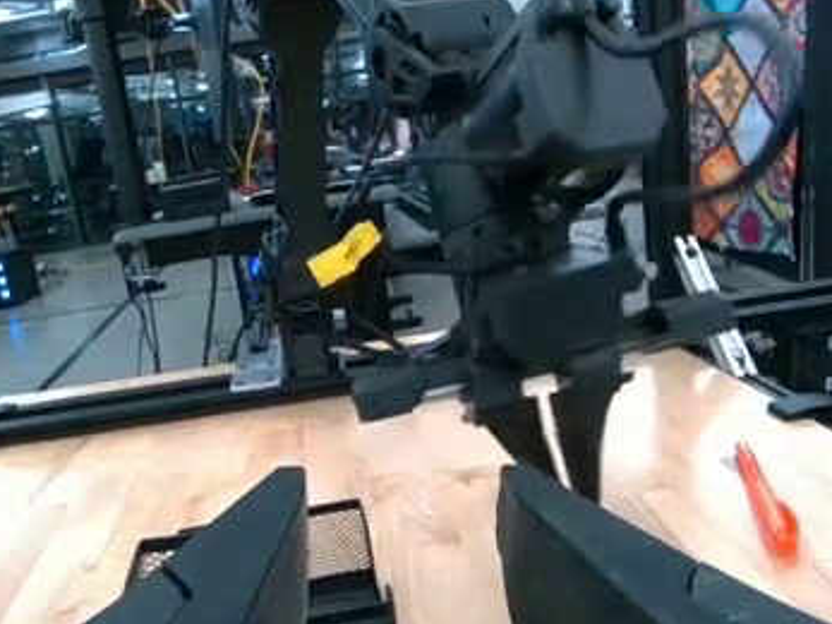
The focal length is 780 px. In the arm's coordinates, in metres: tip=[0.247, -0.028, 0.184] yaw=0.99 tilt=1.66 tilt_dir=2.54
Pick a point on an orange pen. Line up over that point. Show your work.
Orange pen: at (778, 524)
Going straight down, the gripper lands: below the picture
Offset right in the picture ≈ 0.216 m
Offset up in the picture ≈ 0.288 m
Picture right, in the arm's axes = (cos(yaw), sin(yaw)) = (cos(0.99), sin(0.99)) = (0.549, 0.836)
Picture up, in the arm's axes = (-sin(yaw), cos(yaw)) = (-0.836, 0.549)
Move = offset right × picture right + offset up × picture up = 0.216 × (0.549, 0.836) + 0.288 × (-0.836, 0.549) = (-0.122, 0.339) m
New position = tip + move = (0.247, -0.028) + (-0.122, 0.339) = (0.125, 0.311) m
Length of the move = √((-0.122)² + 0.339²) = 0.360 m
Lined up to begin with (within 0.02 m)? 0.360 ≥ 0.02, so no
